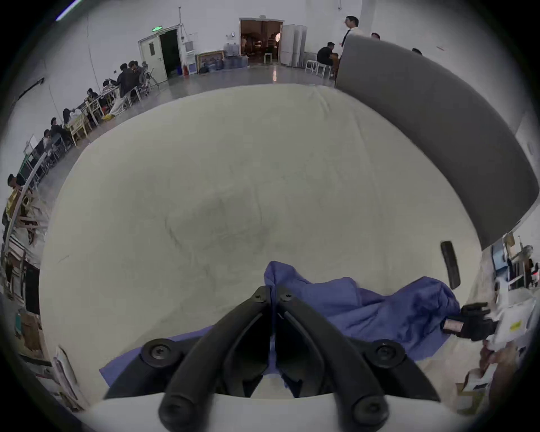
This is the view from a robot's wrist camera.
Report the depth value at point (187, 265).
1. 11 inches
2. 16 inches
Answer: 1.
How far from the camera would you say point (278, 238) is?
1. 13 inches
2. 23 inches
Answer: 1.
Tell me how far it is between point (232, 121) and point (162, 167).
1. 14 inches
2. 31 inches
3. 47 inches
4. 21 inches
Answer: 1.
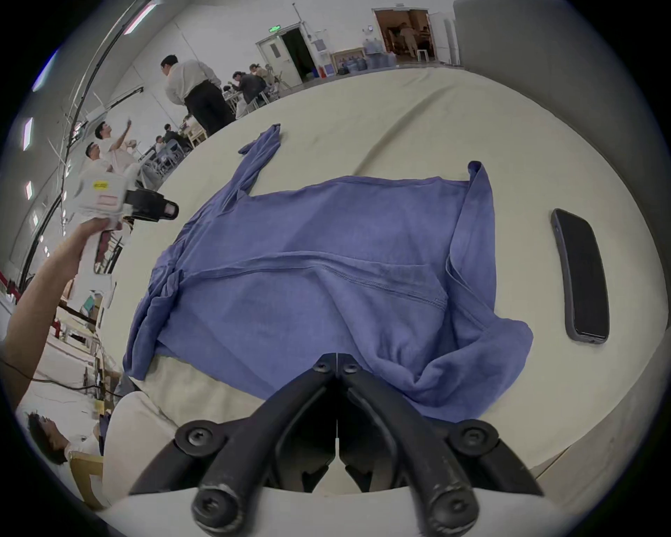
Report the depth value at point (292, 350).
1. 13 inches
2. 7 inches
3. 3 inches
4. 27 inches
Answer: 2.
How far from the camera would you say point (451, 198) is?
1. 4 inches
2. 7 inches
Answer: 2.
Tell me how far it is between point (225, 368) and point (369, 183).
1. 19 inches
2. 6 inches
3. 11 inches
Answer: 3.
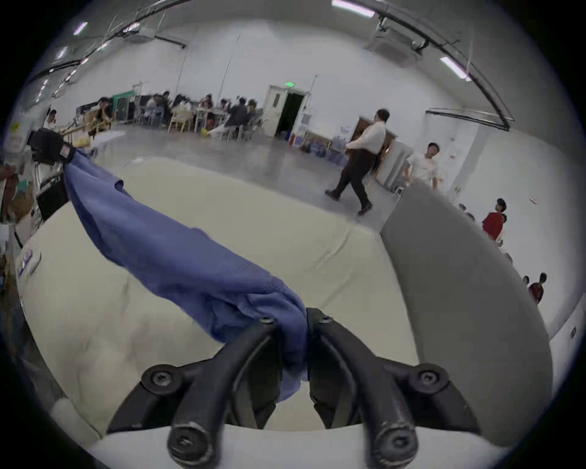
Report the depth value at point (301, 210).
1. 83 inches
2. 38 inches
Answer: 2.
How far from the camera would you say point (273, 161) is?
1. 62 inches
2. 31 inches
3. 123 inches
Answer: 3.
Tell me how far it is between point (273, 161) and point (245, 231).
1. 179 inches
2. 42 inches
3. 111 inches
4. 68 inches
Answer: 3.
